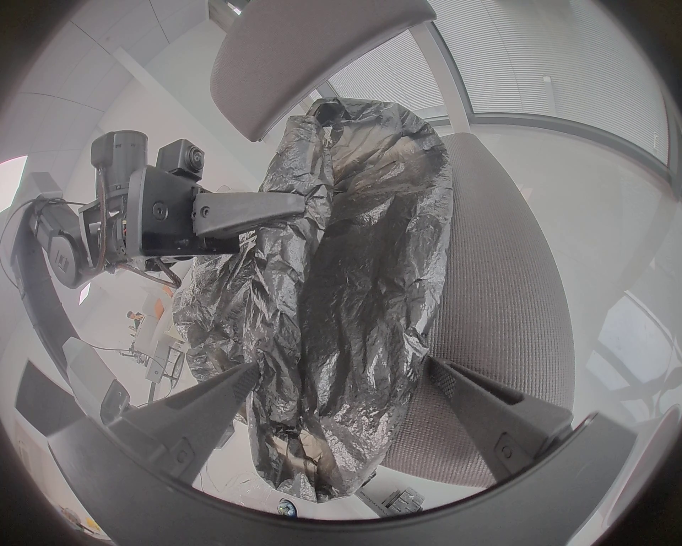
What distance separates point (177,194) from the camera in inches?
3 inches.
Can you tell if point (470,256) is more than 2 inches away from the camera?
Yes.
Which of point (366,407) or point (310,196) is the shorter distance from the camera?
Point (366,407).
